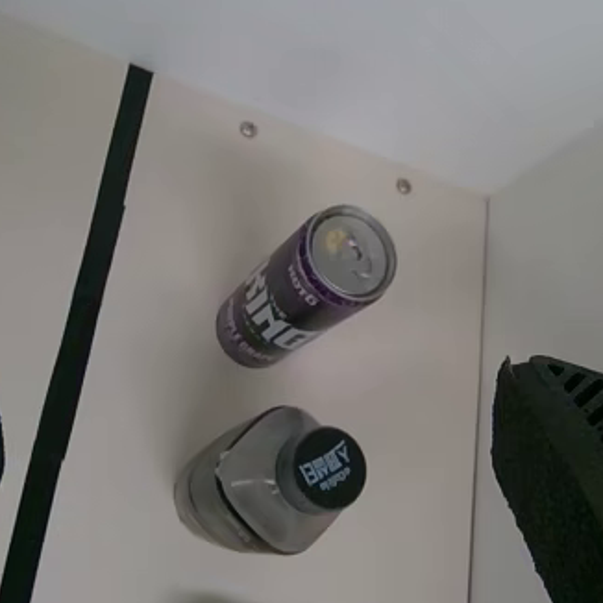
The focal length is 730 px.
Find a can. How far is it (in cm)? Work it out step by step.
Location: (332, 269)
Edge pixels: (279, 248), (328, 328)
Span in pixels = sqrt((328 - 279)^2 + (328 - 248)^2) = 94 px
Actual span ≈ 5.3 cm
Depth = focal length * actual span / span in pixels = 730 * 5.3 / 94 = 41.2 cm
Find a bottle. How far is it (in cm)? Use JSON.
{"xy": [274, 481], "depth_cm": 34.8}
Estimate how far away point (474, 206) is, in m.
0.64
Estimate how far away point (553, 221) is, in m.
0.55
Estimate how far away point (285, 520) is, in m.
0.35
